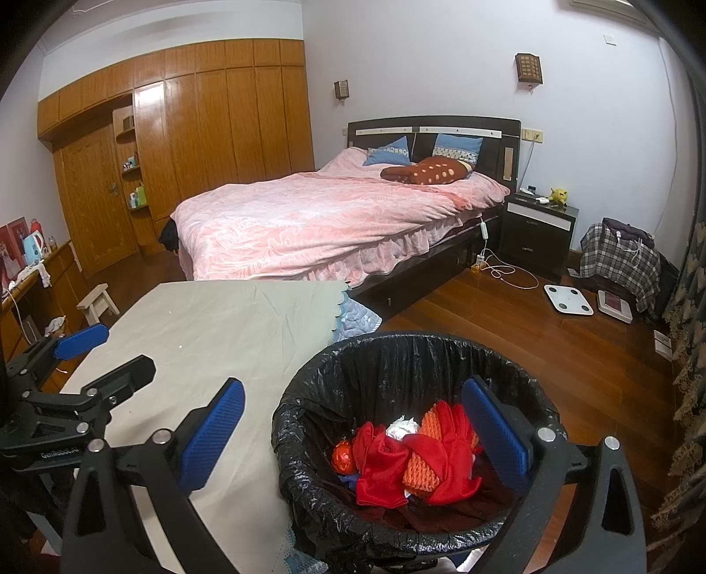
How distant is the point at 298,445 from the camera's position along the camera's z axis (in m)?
0.240

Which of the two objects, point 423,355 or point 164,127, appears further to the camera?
point 164,127

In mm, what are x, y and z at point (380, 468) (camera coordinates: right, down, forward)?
(38, 230, 322)

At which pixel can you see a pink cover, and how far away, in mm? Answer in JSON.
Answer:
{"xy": [336, 220], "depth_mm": 973}

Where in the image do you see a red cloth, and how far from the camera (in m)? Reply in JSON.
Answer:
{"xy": [384, 459], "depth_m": 0.318}

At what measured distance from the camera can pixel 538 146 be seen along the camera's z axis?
1.393 metres

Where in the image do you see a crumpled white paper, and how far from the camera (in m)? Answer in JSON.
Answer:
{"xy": [402, 428], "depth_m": 0.374}

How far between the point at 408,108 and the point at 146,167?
2.876m

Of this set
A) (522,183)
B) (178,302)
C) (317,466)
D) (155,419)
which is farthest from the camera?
(522,183)

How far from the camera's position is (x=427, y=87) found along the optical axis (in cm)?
181.2

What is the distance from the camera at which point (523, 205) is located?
1.411 m

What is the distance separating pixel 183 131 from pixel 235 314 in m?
3.127

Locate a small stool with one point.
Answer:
(98, 302)

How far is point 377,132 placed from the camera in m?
2.435

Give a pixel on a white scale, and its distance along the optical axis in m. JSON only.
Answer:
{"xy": [567, 300], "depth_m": 1.243}

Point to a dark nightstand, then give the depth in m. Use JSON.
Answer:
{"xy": [538, 229], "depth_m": 1.387}

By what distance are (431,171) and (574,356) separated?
134.9cm

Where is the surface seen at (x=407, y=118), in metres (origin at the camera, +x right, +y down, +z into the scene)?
(0.520, -1.732, 2.117)

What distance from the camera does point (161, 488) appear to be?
0.045 metres

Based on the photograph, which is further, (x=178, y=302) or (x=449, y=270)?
(x=449, y=270)

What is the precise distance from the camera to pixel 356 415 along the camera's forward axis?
403 mm

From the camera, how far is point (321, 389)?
33.5 centimetres

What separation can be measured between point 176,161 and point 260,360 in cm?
319.4
